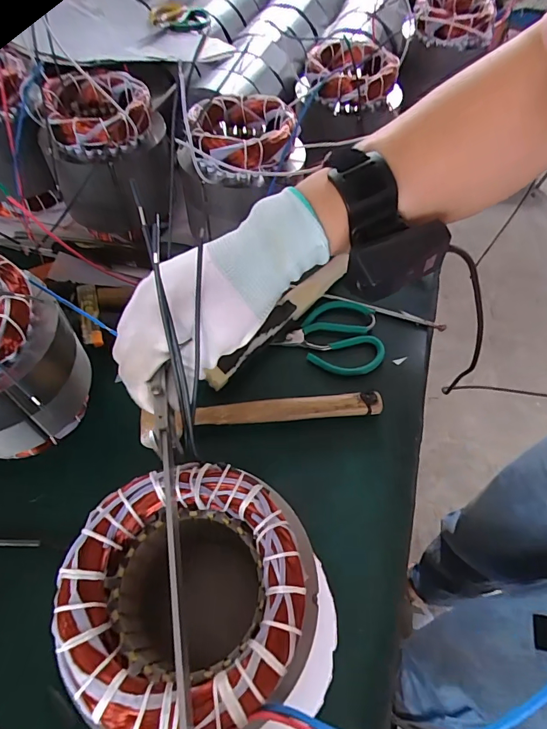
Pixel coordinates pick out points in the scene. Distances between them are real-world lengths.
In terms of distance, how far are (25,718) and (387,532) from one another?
1.158ft

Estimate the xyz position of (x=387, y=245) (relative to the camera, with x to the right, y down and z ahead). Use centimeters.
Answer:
(7.1, -7.5, 26.5)

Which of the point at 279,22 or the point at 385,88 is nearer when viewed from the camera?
the point at 385,88

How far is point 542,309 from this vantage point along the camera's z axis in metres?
1.718

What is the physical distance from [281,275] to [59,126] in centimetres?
39.6

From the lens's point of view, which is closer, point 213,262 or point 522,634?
point 213,262

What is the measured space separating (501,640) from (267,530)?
1.343 feet

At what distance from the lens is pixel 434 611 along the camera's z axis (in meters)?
1.010

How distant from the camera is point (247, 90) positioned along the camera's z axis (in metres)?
0.667

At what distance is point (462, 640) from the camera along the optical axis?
0.520m

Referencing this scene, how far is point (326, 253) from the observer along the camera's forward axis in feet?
0.899

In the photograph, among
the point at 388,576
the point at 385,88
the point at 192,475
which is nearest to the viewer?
the point at 192,475

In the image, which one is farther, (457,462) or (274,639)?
(457,462)

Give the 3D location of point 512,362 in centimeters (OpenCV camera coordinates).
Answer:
(89.8, -0.9, 158.1)

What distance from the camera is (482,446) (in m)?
1.288

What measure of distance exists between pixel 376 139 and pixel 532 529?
1.714 feet

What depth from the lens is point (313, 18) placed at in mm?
912

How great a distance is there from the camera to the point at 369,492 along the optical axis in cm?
46.6

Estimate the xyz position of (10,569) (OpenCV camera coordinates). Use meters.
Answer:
(-0.244, 0.190, 0.390)

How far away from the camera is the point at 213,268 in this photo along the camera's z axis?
26.0 centimetres

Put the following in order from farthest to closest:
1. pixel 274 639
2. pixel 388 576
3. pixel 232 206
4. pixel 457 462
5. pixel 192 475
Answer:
pixel 457 462 → pixel 232 206 → pixel 388 576 → pixel 192 475 → pixel 274 639

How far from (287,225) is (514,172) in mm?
157

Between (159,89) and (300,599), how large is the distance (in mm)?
743
